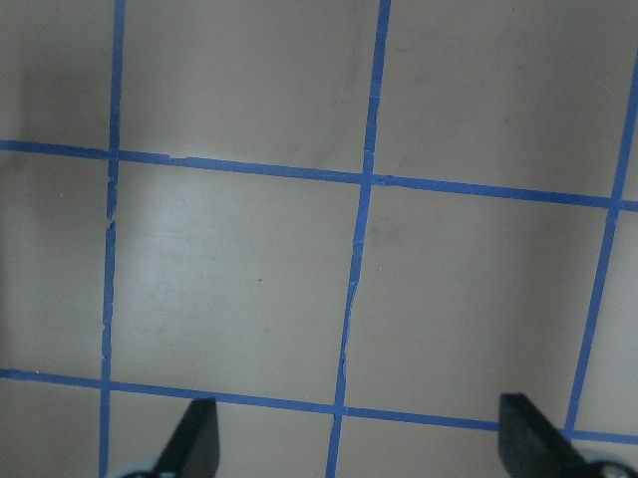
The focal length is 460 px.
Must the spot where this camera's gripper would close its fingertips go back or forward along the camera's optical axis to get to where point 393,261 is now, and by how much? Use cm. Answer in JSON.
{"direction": "forward", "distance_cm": 29.4}

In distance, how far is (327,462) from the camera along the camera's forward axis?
0.49 metres

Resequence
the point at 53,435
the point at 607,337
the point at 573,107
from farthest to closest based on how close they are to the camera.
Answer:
the point at 53,435
the point at 607,337
the point at 573,107

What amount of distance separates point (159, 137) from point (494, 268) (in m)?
0.35

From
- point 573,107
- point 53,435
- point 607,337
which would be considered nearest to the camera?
point 573,107

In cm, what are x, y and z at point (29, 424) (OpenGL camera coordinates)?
(-31.2, -19.8, -49.4)

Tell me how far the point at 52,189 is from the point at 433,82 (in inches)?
15.00

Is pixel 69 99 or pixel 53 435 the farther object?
pixel 53 435

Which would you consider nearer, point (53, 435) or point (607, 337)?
point (607, 337)

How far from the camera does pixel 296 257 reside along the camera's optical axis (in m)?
0.46

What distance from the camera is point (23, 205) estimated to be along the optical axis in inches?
17.99

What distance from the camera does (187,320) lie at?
1.543ft

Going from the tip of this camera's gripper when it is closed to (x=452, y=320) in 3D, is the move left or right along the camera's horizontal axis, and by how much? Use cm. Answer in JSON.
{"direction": "right", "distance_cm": 12.0}

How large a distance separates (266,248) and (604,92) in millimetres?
348

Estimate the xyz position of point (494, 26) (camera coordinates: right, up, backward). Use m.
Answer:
(0.159, 0.195, -0.419)

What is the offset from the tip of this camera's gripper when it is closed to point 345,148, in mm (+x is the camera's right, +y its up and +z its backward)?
(12, 145, -279)

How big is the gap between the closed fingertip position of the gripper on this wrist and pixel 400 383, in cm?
33.4

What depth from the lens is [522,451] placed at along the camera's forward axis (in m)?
0.13

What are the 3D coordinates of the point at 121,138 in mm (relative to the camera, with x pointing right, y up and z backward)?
(-191, 98, -444)

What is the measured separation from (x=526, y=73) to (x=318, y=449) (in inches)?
16.77

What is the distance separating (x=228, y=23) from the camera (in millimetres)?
426

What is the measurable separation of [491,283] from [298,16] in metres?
0.31

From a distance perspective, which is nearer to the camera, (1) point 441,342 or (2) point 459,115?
(2) point 459,115

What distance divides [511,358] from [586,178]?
0.19m

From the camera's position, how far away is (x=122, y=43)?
431mm

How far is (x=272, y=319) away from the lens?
0.47m

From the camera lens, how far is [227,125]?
440 millimetres
